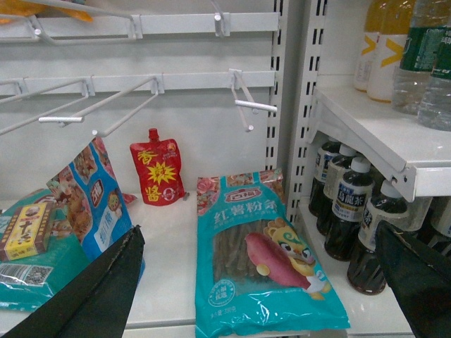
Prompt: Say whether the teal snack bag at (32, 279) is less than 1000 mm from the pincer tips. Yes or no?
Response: Yes

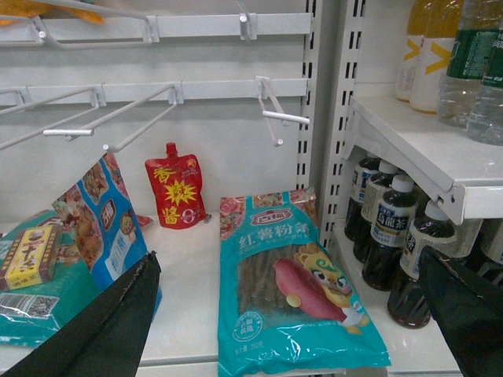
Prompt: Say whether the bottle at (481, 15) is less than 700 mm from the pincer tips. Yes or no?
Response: Yes

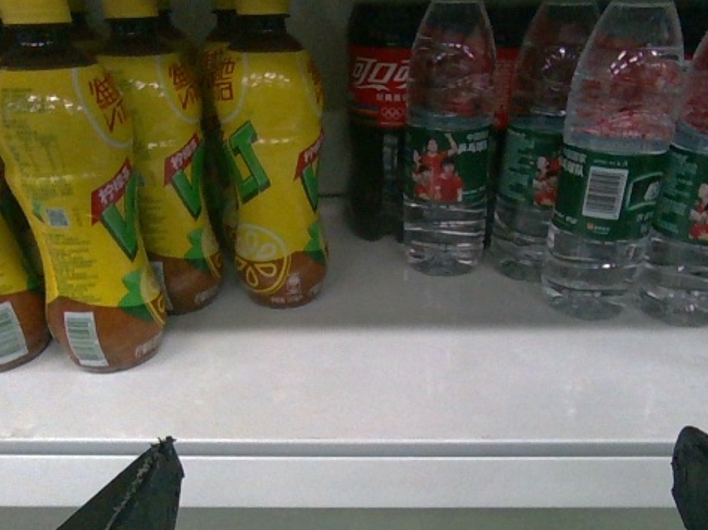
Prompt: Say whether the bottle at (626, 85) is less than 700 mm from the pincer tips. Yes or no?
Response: Yes

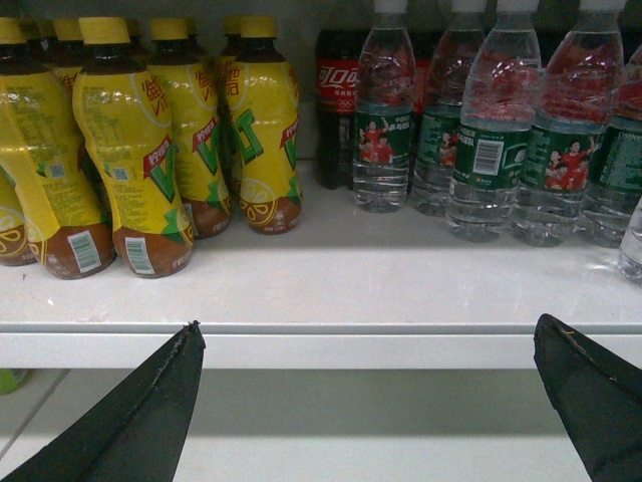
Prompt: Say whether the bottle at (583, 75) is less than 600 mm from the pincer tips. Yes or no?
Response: Yes

